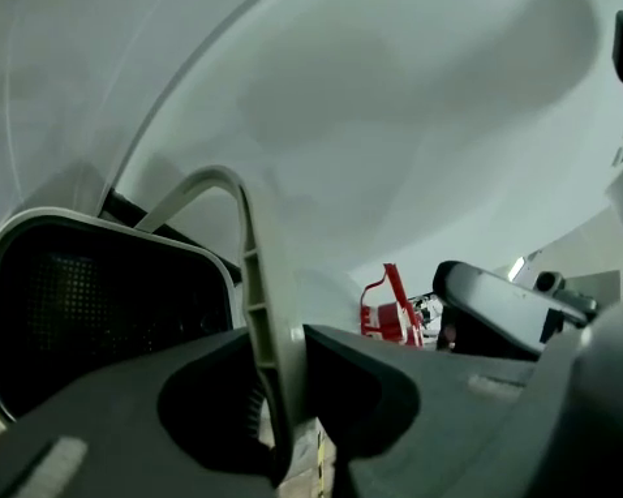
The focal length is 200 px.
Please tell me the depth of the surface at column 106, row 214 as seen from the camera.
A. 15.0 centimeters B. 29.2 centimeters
B
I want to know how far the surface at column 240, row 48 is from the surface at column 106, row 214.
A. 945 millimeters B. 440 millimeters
B
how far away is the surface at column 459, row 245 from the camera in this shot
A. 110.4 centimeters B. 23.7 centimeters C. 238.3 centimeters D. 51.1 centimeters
D
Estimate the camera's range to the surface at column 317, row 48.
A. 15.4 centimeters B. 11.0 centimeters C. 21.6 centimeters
A
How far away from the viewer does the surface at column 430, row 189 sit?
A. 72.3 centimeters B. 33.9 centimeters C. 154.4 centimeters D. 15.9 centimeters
B
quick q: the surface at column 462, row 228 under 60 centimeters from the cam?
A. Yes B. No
A
